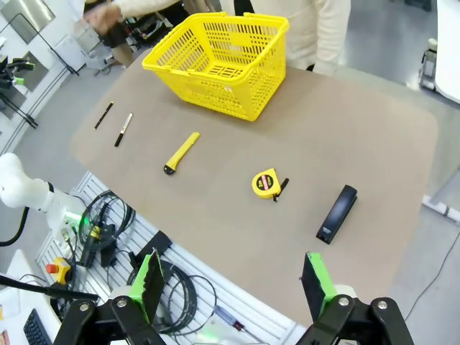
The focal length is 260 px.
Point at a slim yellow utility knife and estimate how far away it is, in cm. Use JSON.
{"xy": [171, 164], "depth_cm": 71.6}
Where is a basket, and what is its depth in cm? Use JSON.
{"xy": [221, 61], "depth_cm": 80.2}
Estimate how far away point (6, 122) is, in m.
2.833
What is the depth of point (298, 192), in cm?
55.9
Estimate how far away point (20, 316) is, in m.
0.729
